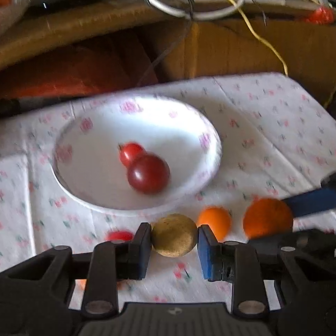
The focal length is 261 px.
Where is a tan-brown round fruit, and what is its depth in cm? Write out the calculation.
Pixel: (174, 235)
Endpoints: (173, 213), (175, 257)
Apparent size = sqrt((175 - 173)**2 + (257 - 213)**2) = 44 px
Physical size ~ 2.6 cm
Depth = focal length * physical size / apparent size = 261 * 2.6 / 44 = 15.4 cm
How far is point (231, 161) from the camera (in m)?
0.30
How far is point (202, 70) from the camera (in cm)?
40.6
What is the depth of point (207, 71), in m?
0.41
